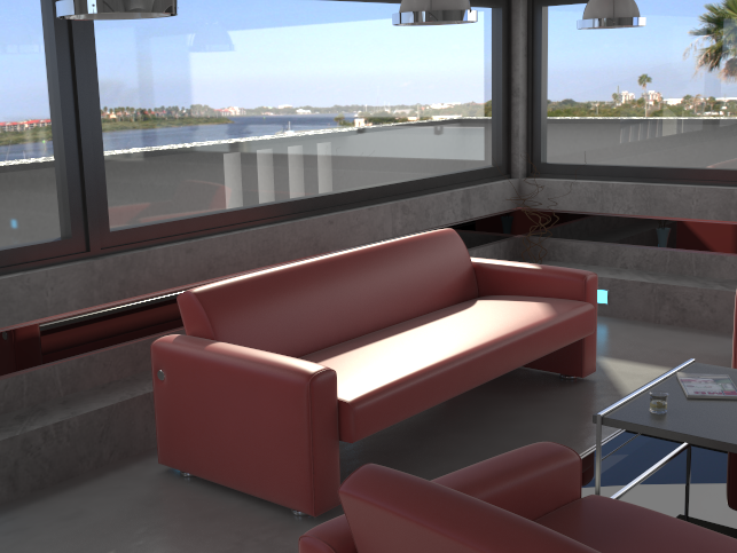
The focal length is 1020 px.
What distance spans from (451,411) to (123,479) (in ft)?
6.12

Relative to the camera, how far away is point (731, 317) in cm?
717

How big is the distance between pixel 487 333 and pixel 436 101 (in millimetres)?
2895

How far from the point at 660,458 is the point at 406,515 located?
2900mm

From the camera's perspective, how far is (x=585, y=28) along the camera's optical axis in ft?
19.7

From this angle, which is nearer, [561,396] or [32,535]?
[32,535]

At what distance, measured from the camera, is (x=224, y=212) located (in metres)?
6.02

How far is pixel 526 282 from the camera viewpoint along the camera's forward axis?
6.24 metres

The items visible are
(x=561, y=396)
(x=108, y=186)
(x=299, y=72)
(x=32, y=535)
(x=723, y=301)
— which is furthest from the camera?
(x=723, y=301)

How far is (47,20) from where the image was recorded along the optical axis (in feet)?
16.4

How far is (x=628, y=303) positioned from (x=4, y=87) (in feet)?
15.6

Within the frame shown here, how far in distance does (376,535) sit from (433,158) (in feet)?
17.9

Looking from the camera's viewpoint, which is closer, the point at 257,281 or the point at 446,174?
the point at 257,281

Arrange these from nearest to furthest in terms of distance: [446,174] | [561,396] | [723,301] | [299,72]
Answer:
[561,396], [299,72], [723,301], [446,174]

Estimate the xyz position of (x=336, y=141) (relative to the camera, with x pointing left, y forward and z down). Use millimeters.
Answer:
(218, 6834, -909)

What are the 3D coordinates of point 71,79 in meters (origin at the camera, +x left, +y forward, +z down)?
(1.50, 5.09, -1.00)

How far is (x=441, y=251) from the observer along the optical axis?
6.24m

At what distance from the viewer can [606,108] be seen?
8088 mm

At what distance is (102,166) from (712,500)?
3.38m

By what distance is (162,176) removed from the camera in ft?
18.7

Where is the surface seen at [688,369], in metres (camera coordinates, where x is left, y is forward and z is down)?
(-1.53, 4.94, 0.45)

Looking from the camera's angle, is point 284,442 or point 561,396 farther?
point 561,396

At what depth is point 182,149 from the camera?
578cm
